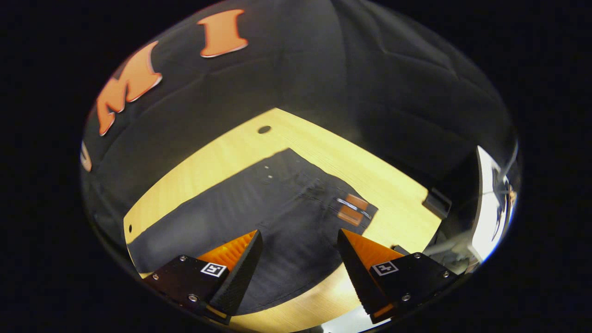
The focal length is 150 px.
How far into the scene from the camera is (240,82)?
418 millimetres

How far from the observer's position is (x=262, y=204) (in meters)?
0.329

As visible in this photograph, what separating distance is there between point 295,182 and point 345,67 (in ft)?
1.747

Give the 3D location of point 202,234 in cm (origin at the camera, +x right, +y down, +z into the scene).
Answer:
(-22.9, 17.8, 27.5)

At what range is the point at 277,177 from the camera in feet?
1.237

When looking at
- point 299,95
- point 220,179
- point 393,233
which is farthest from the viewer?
point 299,95

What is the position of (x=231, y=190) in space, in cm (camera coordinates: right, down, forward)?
(-17.6, 6.3, 36.9)

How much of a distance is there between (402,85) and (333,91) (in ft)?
0.975

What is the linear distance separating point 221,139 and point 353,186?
525mm

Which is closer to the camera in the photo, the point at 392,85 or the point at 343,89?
the point at 392,85

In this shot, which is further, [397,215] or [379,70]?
[379,70]

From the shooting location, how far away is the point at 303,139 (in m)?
0.469

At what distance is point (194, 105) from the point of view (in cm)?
35.9

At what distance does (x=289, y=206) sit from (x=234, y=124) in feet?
1.534

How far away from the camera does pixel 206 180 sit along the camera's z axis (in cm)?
41.5

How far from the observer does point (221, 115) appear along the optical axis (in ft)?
1.580

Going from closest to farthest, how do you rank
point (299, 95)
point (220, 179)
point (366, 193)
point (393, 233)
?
point (393, 233)
point (366, 193)
point (220, 179)
point (299, 95)

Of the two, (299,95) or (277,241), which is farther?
(299,95)

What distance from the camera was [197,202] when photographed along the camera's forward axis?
35.2 cm

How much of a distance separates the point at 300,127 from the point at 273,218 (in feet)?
1.201

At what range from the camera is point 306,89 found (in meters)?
0.577

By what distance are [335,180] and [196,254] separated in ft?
1.291

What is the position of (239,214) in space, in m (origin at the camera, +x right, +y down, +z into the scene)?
(-0.135, 0.118, 0.317)
